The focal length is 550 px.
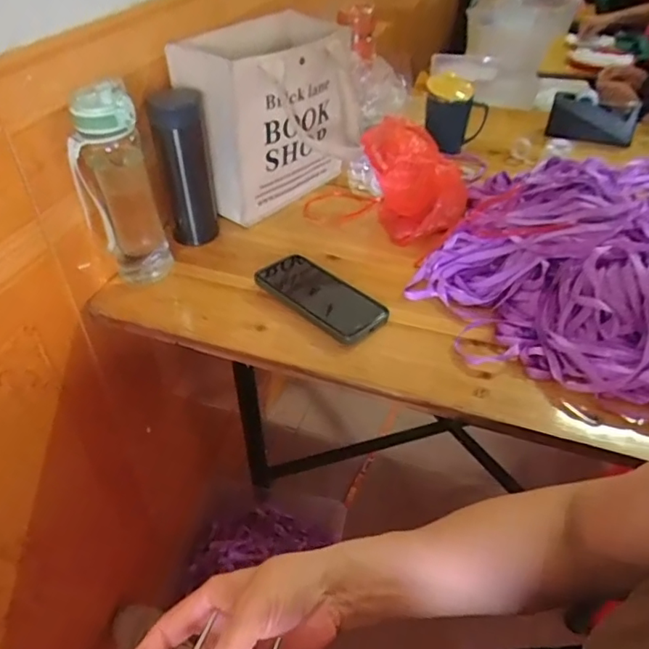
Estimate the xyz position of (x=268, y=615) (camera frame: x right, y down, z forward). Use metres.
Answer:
(-0.035, 0.185, 0.347)

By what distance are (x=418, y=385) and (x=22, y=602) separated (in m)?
0.571

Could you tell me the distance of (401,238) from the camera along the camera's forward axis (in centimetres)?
75.3

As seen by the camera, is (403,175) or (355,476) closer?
(403,175)

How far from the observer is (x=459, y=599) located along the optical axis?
395mm

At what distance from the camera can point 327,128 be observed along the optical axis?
81.5cm

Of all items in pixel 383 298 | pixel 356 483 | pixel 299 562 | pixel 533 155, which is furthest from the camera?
pixel 356 483

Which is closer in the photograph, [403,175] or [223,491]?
[403,175]

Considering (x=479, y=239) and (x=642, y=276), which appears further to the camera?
(x=479, y=239)

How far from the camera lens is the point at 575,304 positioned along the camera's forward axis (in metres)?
0.571

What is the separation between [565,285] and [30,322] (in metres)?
0.582

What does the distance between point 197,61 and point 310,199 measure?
0.888 feet

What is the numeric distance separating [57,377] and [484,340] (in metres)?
0.497

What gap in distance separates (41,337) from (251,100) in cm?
38.7

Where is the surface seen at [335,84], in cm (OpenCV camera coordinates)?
(1.5, -34.0, 77.2)

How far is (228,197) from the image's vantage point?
30.61 inches

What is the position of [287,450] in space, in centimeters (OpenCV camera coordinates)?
(-9.9, 33.9, 146.8)

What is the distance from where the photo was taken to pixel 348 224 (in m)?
0.814

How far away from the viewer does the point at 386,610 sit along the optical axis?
0.388 metres

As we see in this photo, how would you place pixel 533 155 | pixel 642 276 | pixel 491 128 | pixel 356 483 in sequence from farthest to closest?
1. pixel 356 483
2. pixel 491 128
3. pixel 533 155
4. pixel 642 276

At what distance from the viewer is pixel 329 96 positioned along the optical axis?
78.4cm

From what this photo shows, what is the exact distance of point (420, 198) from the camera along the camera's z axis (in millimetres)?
806

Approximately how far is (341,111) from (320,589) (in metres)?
0.666
